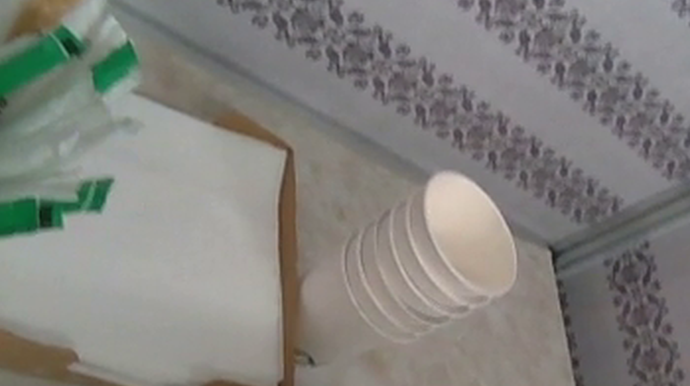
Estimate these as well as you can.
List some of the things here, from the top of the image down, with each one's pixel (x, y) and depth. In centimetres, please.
1. white paper cup: [456, 229], 52.3 cm
2. white paper cup: [381, 266], 49.7 cm
3. white paper cup: [440, 288], 48.2 cm
4. white paper cup: [379, 302], 50.7 cm

